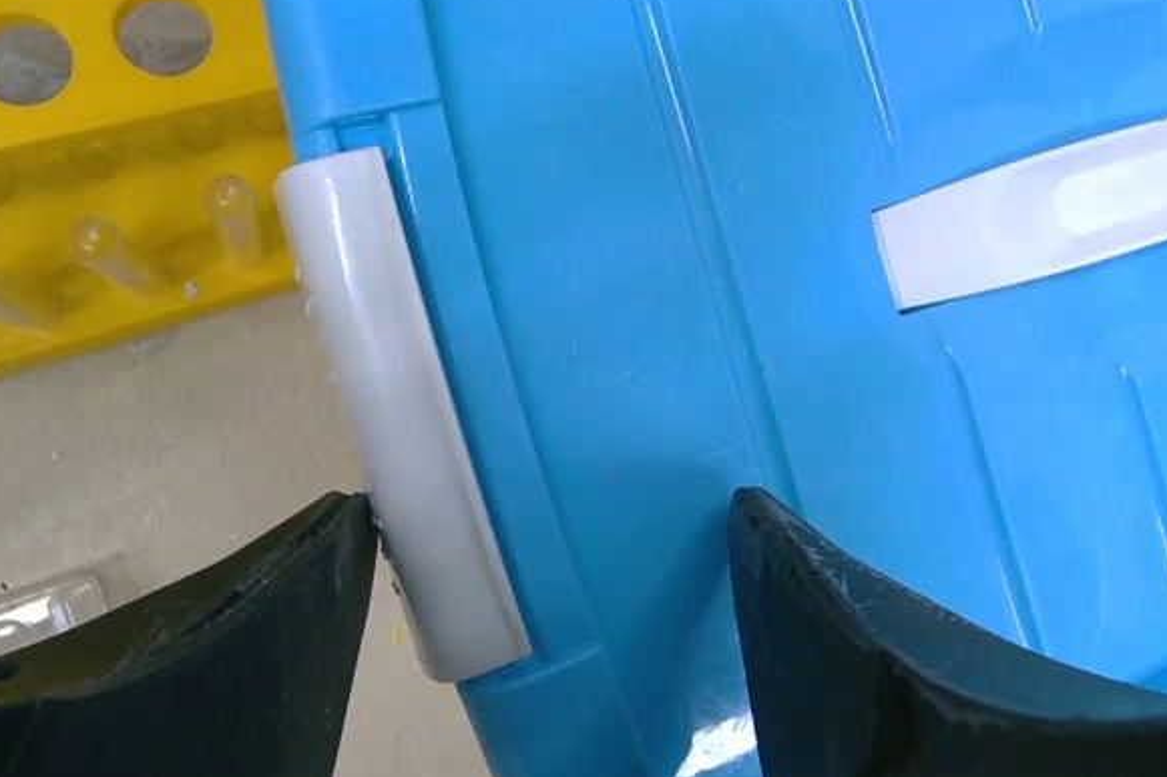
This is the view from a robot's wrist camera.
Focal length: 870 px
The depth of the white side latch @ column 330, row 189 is 12.3 cm.
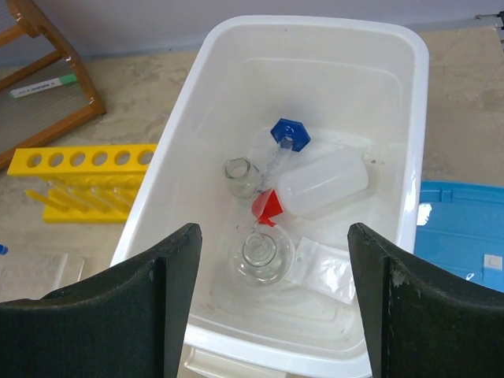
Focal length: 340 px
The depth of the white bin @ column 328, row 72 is 40.3 cm.
